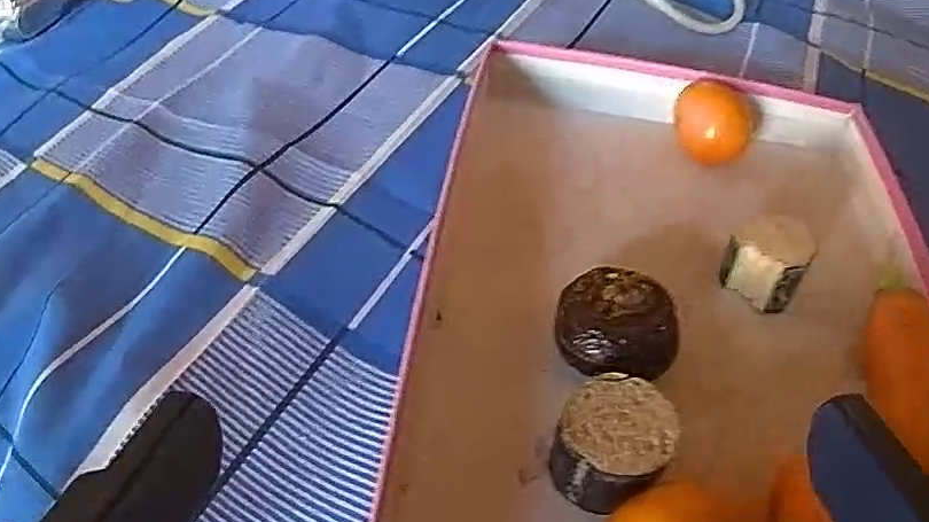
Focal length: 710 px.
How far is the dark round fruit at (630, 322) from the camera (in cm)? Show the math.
Actual size ≈ 4.0 cm
Endpoints: (554, 318), (677, 325)
Size in pixels = √((677 − 554)² + (325 − 318)²) = 123 px
Depth = focal length × actual size / size in pixels = 710 × 4.0 / 123 = 23.1 cm
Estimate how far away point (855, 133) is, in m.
0.320
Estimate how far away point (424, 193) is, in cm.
29.6
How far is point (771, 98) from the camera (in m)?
0.330
